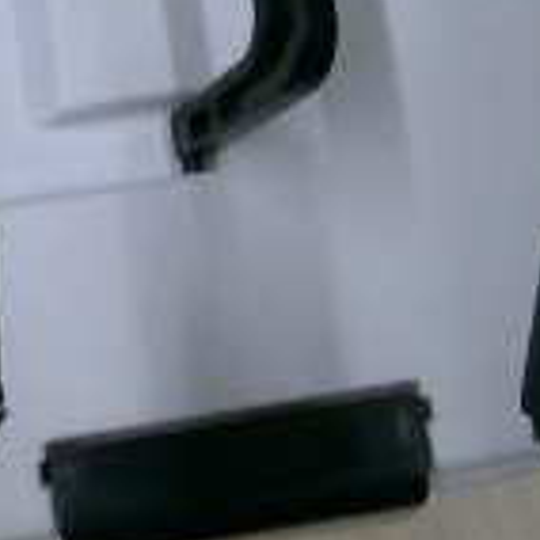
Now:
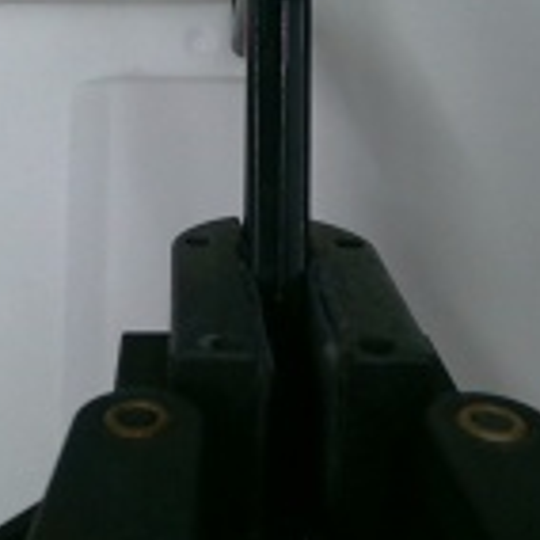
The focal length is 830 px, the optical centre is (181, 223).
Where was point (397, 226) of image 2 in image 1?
out of view
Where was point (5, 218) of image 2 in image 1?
out of view
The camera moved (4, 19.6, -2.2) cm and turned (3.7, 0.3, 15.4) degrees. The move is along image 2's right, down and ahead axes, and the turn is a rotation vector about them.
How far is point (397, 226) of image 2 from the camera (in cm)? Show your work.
Match in image 1: out of view, so can't triangulate
Depth by eye ≈ 11.9 cm
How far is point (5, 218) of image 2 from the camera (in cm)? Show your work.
Match in image 1: out of view, so can't triangulate
Depth by eye ≈ 12.6 cm
